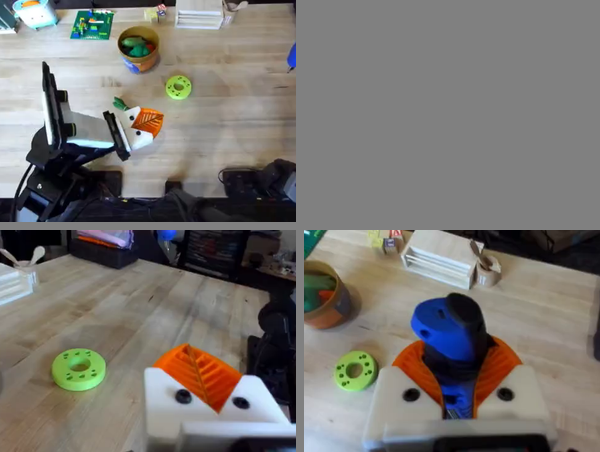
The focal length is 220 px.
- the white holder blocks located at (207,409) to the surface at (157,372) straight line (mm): 38
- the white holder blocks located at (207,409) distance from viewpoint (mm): 111
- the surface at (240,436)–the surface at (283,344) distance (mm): 411
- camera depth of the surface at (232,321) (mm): 667
